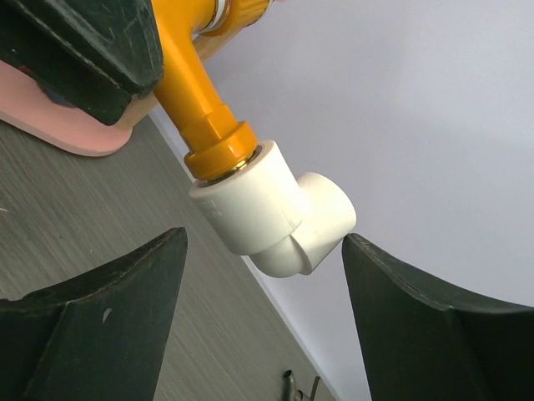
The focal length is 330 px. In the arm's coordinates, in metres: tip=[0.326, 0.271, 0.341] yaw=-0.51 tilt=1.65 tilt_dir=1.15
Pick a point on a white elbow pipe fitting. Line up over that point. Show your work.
White elbow pipe fitting: pixel (295, 225)
Where the gripper would land: (262, 239)
Error right in the picture ≈ -0.007 m, after correcting for the viewing angle (in raw pixels, the point is right of the landing spot)
Error up in the picture ≈ -0.010 m, after correcting for the viewing angle (in raw pixels, the point is above the landing spot)
Picture right, in the arm's axes = (cos(yaw), sin(yaw)) = (cos(-0.51), sin(-0.51)) = (0.873, -0.488)
Picture up, in the arm's axes = (-sin(yaw), cos(yaw)) = (0.488, 0.873)
Move = error right × picture right + error up × picture up = -0.007 × (0.873, -0.488) + (-0.010) × (0.488, 0.873) = (-0.011, -0.005) m
New position = tip + move = (0.326, 0.271) + (-0.011, -0.005) = (0.315, 0.266) m
Distance to move = √((-0.011)² + (-0.005)²) = 0.012 m
Lined up already (within 0.02 m)? 0.012 < 0.02, so yes
